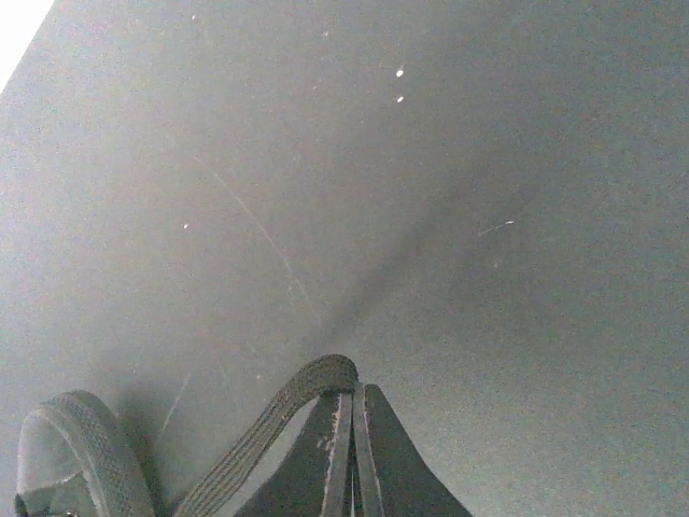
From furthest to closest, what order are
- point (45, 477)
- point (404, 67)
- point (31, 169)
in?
point (31, 169)
point (45, 477)
point (404, 67)

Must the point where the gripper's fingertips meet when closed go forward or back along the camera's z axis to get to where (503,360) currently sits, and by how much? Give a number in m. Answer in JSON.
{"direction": "forward", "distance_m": 0.068}

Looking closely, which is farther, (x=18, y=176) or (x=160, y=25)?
(x=18, y=176)

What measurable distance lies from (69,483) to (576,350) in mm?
265

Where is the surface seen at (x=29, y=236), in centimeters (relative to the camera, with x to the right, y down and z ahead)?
(-29.9, -2.3, 40.1)

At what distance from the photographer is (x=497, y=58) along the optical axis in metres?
0.184

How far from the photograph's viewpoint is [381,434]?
71 mm

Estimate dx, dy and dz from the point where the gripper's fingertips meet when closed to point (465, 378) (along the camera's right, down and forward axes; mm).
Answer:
(48, 15, 75)

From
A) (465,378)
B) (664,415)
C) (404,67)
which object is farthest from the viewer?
(404,67)

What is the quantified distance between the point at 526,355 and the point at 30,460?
0.920 feet

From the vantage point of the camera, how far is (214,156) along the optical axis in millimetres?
274

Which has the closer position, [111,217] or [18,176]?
[111,217]

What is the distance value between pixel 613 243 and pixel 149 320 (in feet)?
0.876

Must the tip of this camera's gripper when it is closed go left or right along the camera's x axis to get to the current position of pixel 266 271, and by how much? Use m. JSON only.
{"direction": "left", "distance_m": 0.044}

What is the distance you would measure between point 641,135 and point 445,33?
0.099 m

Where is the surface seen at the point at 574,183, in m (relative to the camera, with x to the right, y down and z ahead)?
(0.090, -0.029, 0.160)

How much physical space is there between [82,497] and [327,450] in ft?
0.768

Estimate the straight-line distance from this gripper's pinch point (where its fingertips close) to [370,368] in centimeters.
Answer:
9.9

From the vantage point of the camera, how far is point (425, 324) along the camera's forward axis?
0.598 feet

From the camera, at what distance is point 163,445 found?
0.840 ft

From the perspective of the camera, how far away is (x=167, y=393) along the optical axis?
26.2 cm

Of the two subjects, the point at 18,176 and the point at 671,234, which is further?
the point at 18,176

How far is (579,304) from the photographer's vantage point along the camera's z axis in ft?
0.502

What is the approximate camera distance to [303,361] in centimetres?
21.2

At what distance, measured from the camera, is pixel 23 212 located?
16.44 inches

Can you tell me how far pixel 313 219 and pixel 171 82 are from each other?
185mm

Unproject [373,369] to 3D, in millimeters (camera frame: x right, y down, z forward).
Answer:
(15, 50, 192)
